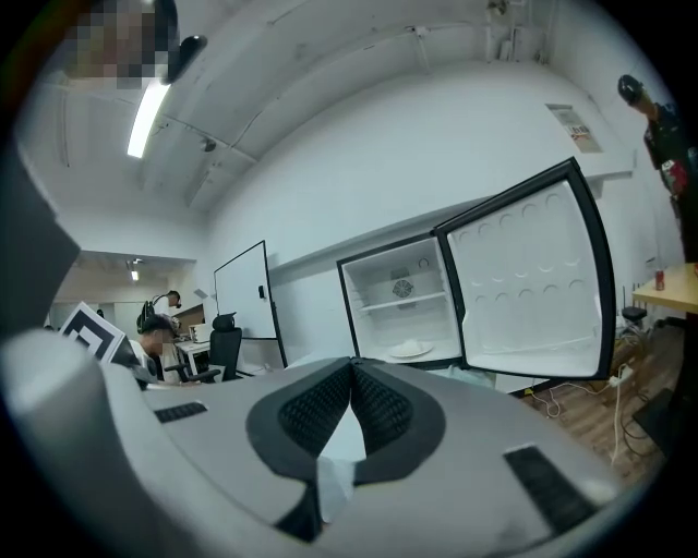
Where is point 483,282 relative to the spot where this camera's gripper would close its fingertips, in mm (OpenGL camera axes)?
(355, 35, -256)

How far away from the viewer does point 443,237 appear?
0.448 metres

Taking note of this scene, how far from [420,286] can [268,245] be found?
1.484 m

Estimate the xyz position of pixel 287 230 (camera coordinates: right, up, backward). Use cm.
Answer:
(-59.0, 42.9, -146.6)

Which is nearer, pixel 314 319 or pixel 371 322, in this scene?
pixel 371 322

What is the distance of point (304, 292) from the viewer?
60.85 inches

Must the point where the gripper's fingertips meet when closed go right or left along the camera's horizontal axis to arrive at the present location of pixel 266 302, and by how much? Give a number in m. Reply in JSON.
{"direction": "left", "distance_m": 0.723}

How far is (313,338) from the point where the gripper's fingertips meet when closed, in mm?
1515

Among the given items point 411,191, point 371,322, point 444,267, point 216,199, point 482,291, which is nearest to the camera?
point 482,291

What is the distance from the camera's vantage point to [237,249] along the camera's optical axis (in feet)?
6.136

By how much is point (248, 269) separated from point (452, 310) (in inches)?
66.63

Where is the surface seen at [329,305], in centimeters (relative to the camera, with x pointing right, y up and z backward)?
(-17.6, -25.8, -141.3)

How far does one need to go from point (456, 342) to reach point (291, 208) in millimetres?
1596

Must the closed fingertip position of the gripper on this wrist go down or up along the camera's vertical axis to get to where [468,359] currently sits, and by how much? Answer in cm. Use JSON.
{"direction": "down", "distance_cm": 18.2}

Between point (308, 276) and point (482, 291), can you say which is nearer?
point (482, 291)

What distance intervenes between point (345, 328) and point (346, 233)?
765 mm

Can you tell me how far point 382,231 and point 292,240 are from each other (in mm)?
803

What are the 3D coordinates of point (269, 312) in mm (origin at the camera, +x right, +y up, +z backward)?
(-691, -312, -1324)

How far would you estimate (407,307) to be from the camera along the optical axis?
0.745 m

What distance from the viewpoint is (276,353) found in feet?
5.533

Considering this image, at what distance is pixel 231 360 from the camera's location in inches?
44.33

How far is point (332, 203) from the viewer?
4.145ft

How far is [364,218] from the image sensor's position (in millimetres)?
1142

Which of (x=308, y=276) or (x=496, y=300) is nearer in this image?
(x=496, y=300)

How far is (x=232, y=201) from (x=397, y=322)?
2.716 meters

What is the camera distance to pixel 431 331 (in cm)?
69.0

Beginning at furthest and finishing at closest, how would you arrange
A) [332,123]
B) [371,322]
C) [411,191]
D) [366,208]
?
[332,123], [366,208], [411,191], [371,322]
